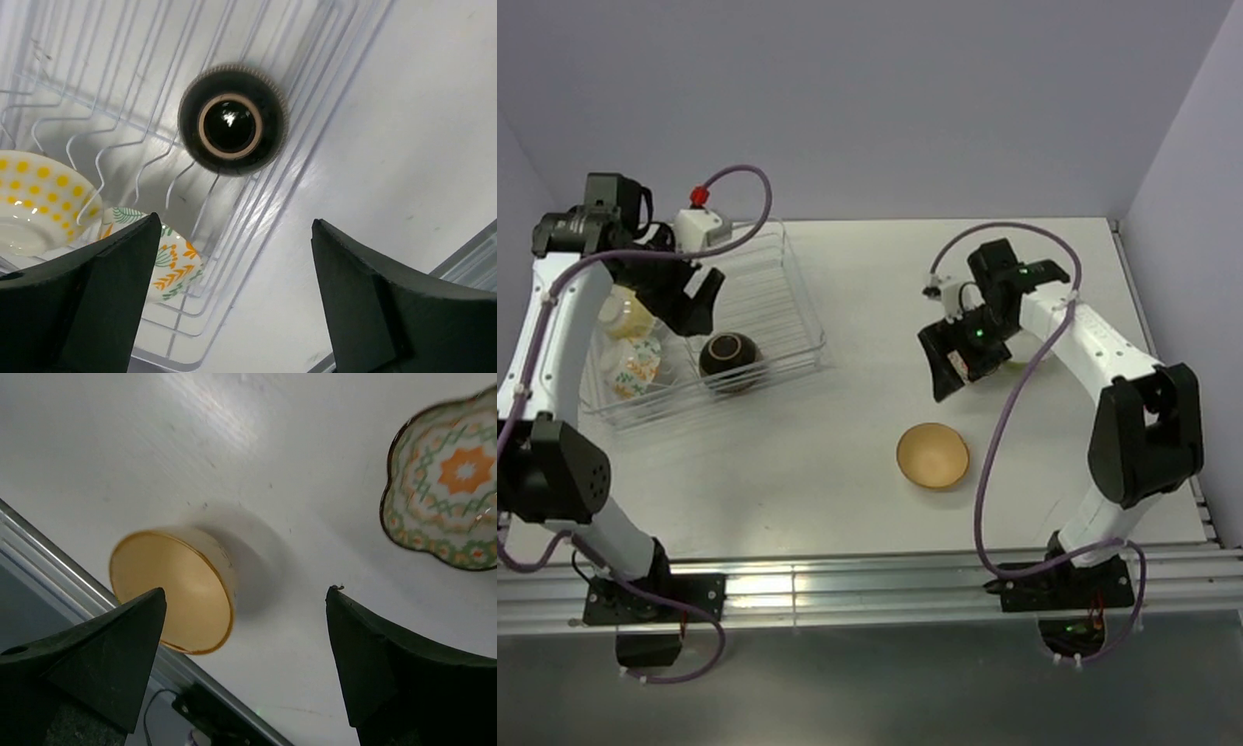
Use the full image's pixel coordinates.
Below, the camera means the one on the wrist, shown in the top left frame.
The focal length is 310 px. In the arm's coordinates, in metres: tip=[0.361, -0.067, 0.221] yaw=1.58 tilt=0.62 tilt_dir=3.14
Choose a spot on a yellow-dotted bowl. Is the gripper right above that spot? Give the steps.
Yellow-dotted bowl: at (31, 203)
Going straight down, the gripper lands at: (241, 169)
Gap right in the picture: about -0.182 m
Gap up in the picture: about -0.025 m
Picture right, in the arm's axes = (cos(yaw), sin(yaw)) = (cos(1.58), sin(1.58)) = (-0.009, 1.000)
Picture up, in the arm's axes = (-sin(yaw), cos(yaw)) = (-1.000, -0.009)
Move = gap right * picture right + gap up * picture up = -0.182 * (-0.009, 1.000) + (-0.025) * (-1.000, -0.009) = (0.027, -0.182) m
Target = tip + move = (0.361, -0.067) + (0.027, -0.182) = (0.388, -0.249) m
Length of the move = sqrt(0.027^2 + (-0.182)^2) = 0.184 m
Lined up (within 0.02 m)? 0.184 >= 0.02, so no
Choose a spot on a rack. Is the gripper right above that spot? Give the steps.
Rack: at (93, 93)
Going straight down, the gripper lands at: (241, 169)
Gap right in the picture: about -0.164 m
Gap up in the picture: about 0.071 m
Picture right, in the arm's axes = (cos(yaw), sin(yaw)) = (cos(1.58), sin(1.58)) = (-0.009, 1.000)
Picture up, in the arm's axes = (-sin(yaw), cos(yaw)) = (-1.000, -0.009)
Move = gap right * picture right + gap up * picture up = -0.164 * (-0.009, 1.000) + 0.071 * (-1.000, -0.009) = (-0.070, -0.165) m
Target = tip + move = (0.361, -0.067) + (-0.070, -0.165) = (0.291, -0.232) m
Length of the move = sqrt((-0.070)^2 + (-0.165)^2) = 0.179 m
Lined up (within 0.02 m)? 0.179 >= 0.02, so no
